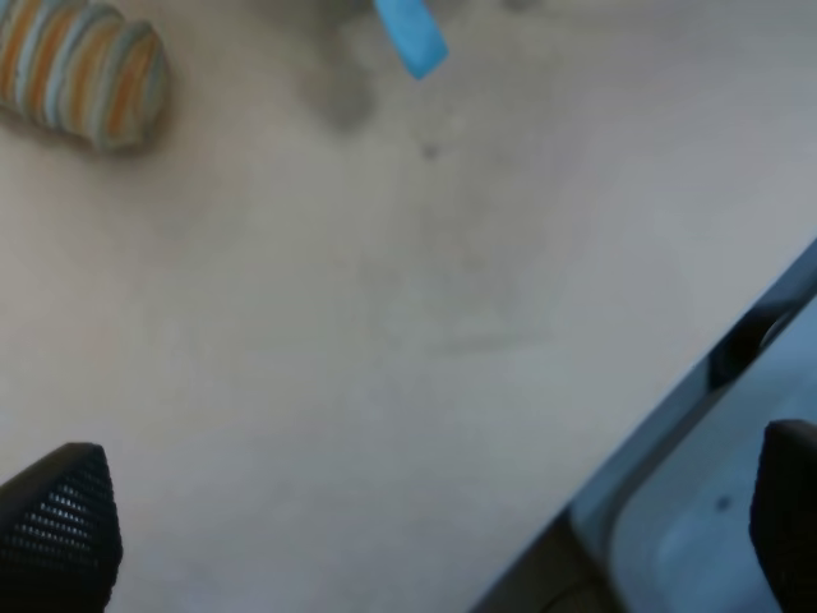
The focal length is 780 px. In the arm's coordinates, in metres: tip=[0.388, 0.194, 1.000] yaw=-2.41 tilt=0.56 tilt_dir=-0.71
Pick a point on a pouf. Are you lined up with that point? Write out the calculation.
Pouf: pixel (84, 72)
Where the gripper would land: (464, 439)
Error right in the picture ≈ -0.161 m
Error up in the picture ≈ 0.169 m
Picture right, in the arm's axes = (cos(yaw), sin(yaw)) = (cos(-2.41), sin(-2.41)) = (-0.744, -0.668)
Picture up, in the arm's axes = (-sin(yaw), cos(yaw)) = (0.668, -0.744)
Move = error right × picture right + error up × picture up = -0.161 × (-0.744, -0.668) + 0.169 × (0.668, -0.744) = (0.233, -0.018) m
New position = tip + move = (0.388, 0.194) + (0.233, -0.018) = (0.621, 0.176) m
Length of the move = √(0.233² + (-0.018)²) = 0.234 m
Lined up (within 0.02 m)? 0.234 ≥ 0.02, so no
